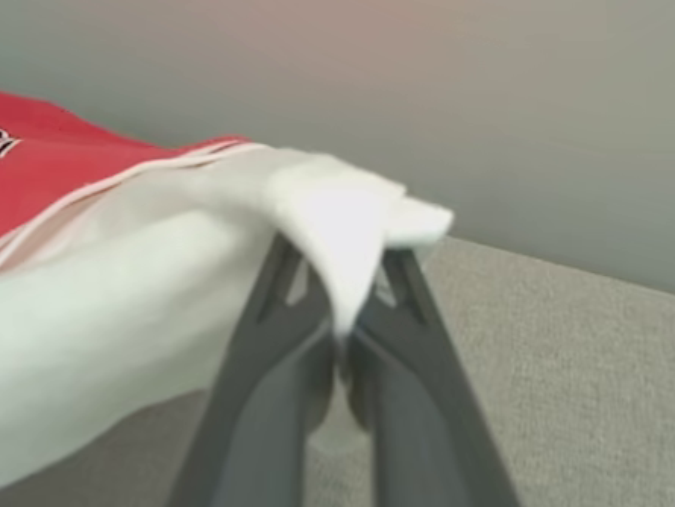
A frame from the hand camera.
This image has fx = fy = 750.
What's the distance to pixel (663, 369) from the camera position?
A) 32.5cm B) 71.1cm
A
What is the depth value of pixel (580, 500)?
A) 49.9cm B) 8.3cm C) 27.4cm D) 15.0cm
C
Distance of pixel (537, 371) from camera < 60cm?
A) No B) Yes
B
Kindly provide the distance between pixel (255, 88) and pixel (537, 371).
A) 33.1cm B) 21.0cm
A
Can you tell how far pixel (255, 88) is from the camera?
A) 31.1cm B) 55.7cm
B
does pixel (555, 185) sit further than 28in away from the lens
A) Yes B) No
B
